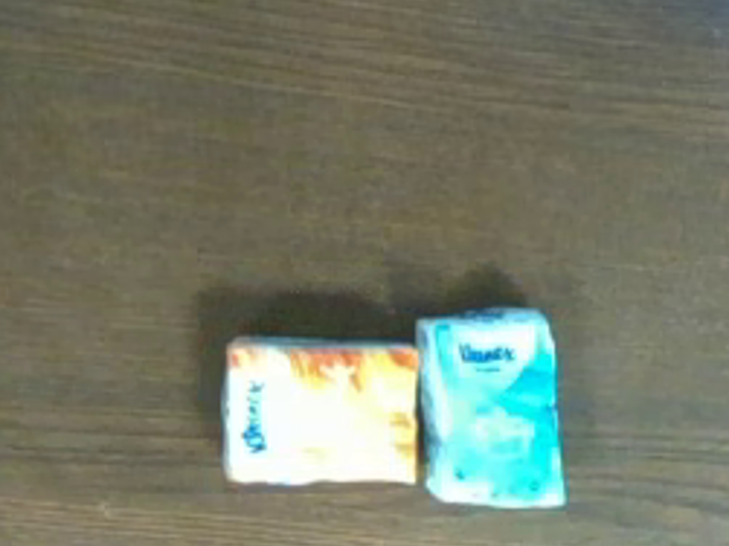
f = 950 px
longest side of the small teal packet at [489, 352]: 0.073 m
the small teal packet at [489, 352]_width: 0.050 m
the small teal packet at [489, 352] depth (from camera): 0.370 m
